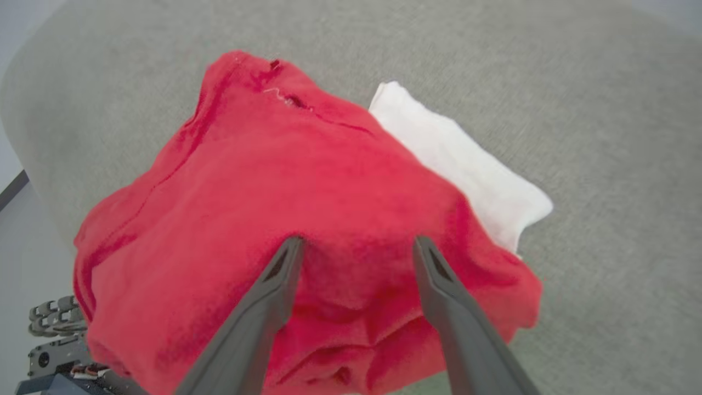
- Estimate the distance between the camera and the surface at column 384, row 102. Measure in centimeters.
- 18.4 cm.
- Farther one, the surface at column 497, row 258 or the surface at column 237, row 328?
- The surface at column 497, row 258.
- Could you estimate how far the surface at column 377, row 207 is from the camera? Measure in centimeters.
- 12.3 cm.
